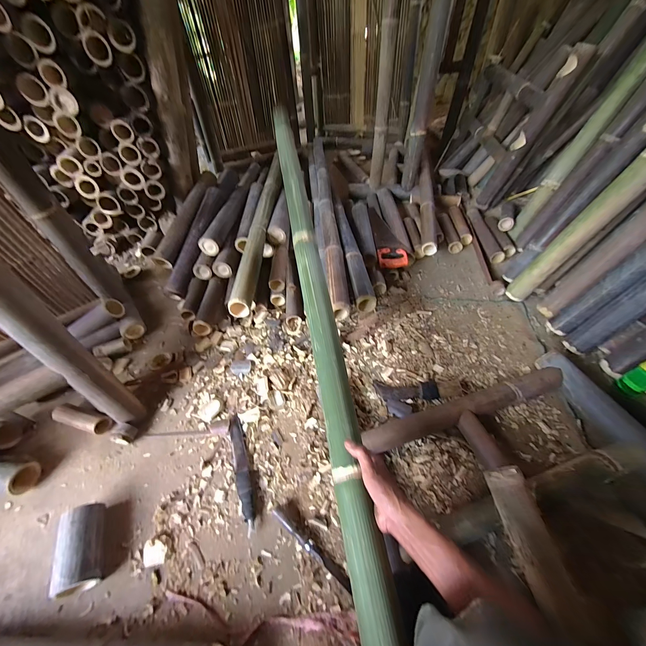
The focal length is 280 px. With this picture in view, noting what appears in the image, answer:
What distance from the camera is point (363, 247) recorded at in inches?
42.35

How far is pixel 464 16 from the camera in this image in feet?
4.439

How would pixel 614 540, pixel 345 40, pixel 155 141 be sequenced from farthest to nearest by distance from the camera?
pixel 345 40
pixel 155 141
pixel 614 540

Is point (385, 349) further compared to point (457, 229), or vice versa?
point (457, 229)

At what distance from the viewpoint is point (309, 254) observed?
0.723 metres

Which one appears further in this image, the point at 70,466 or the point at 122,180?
the point at 122,180

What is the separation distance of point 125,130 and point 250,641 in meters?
1.502

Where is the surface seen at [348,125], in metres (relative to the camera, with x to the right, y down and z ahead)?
(0.183, -1.404, 1.974)

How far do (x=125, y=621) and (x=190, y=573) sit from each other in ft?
0.401

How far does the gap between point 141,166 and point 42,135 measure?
31.1 centimetres

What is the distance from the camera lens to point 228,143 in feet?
5.797

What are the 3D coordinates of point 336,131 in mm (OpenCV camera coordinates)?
(97, -1413, 2046)

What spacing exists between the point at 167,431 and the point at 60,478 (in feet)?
0.848

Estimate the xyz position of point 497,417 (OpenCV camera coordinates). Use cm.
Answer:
(46.3, 25.1, 73.7)

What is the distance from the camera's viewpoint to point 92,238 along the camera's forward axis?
1.220 meters

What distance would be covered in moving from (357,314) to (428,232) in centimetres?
44.9

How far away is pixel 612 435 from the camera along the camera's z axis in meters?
0.653

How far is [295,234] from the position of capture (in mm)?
768

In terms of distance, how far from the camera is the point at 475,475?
2.131 feet

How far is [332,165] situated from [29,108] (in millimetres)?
1410

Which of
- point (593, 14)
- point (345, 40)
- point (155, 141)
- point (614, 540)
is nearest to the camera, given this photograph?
point (614, 540)

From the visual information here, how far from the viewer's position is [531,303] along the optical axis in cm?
96.7

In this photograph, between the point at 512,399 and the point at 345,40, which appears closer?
the point at 512,399
